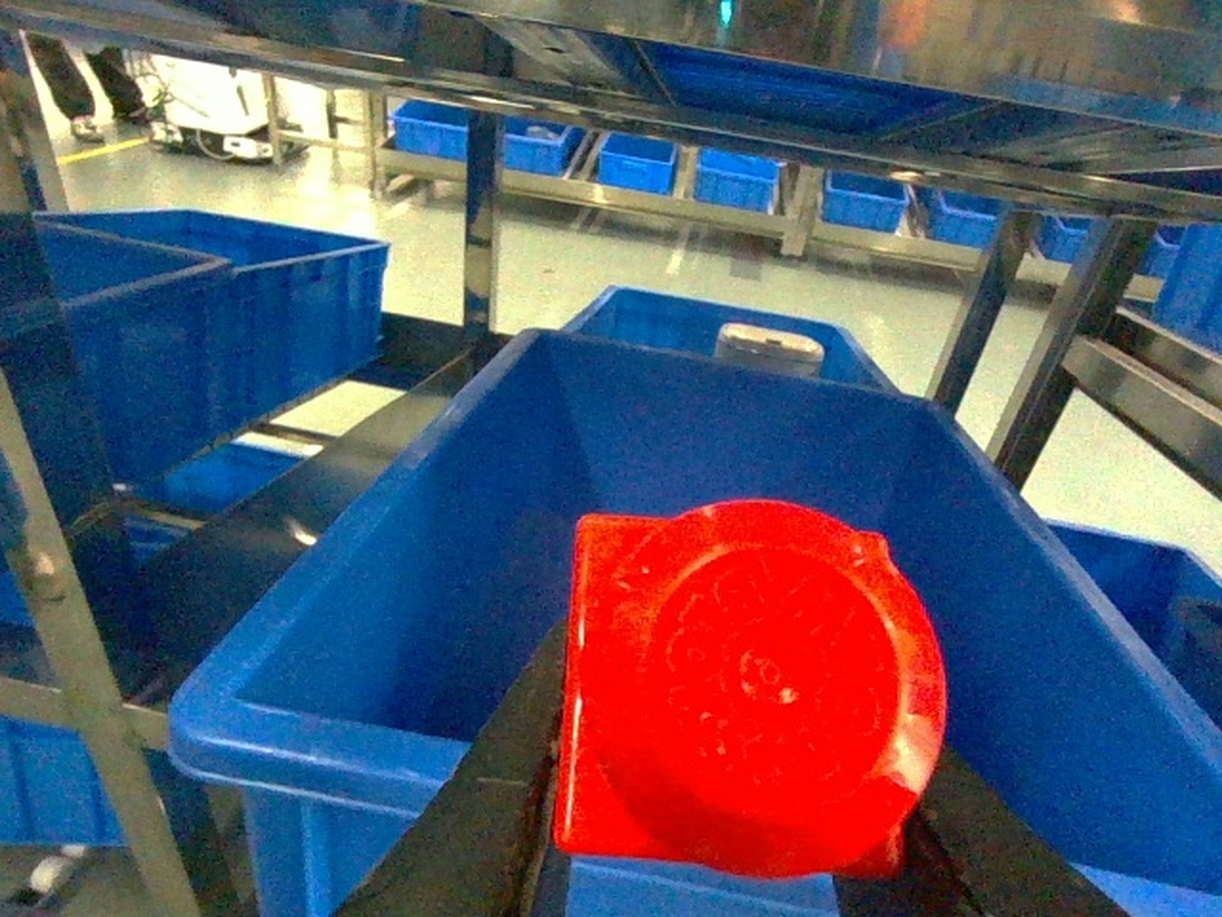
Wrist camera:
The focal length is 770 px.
* **gripper opening for the red block at pixel (745, 688) (millimeters):** 33
